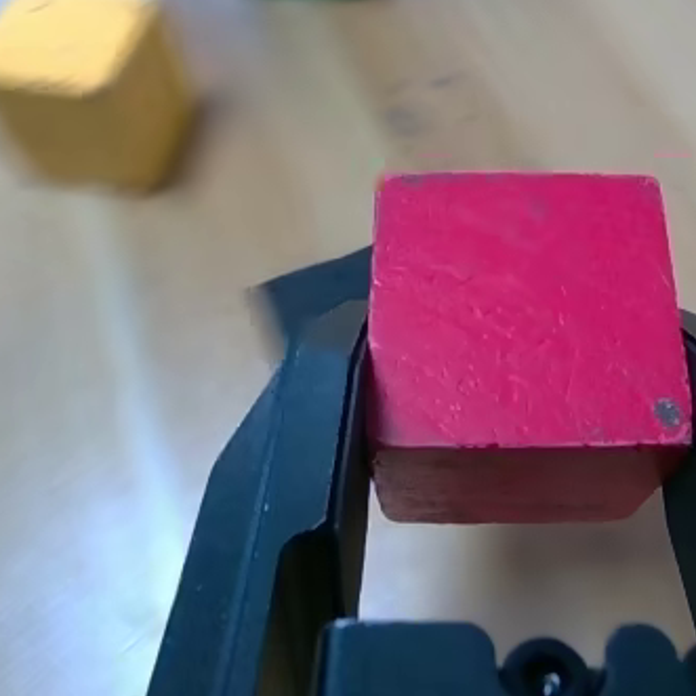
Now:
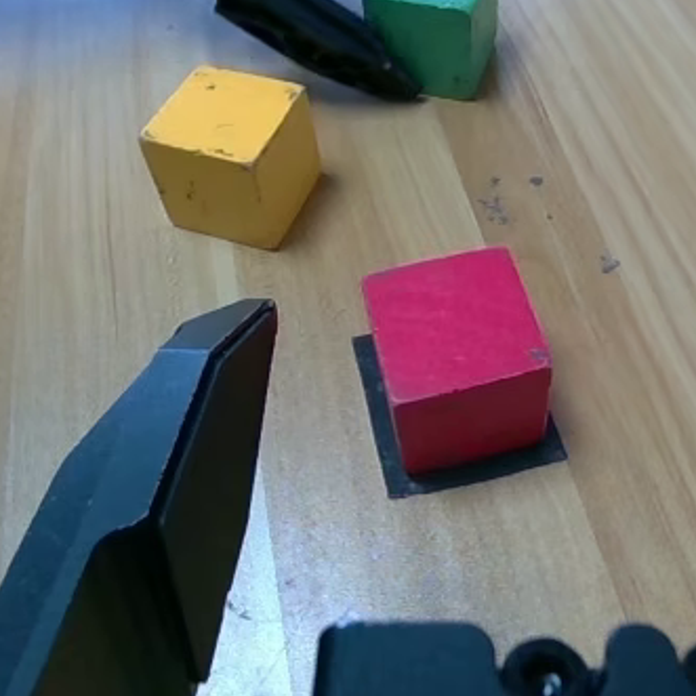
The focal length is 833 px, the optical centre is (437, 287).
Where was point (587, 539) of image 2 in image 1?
hidden
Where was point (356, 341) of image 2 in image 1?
[258, 287]
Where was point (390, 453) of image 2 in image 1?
hidden
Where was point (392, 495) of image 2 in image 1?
hidden
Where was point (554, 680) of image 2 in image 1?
on the gripper
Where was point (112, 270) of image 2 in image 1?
out of view
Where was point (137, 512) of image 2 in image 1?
on the gripper
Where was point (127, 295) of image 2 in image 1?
out of view
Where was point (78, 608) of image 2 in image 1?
on the gripper
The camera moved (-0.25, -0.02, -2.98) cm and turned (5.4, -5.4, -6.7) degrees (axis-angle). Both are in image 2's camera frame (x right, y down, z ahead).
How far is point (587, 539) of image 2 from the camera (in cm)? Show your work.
Same point in image 1: hidden, so can't triangulate
Depth ≈ 20.9 cm
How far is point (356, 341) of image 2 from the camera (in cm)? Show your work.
Same point in image 1: (258, 287)
Lens distortion: small
Without the rotation = (258, 287) rotated by (-5.4, 5.4, 6.7) degrees = (335, 349)
Parallax in x = 335 − 356 = -21 px
Pixels from centre = 335 − 437 = -102 px
Depth = (focal length × move right − pixels from centre × move ahead) / parallax = (833 × (-0.25) − (-102) × (-2.98)) / (-21) = (-208.25 − 303.96) / (-21) = -512.21 / (-21) = 24.4 cm
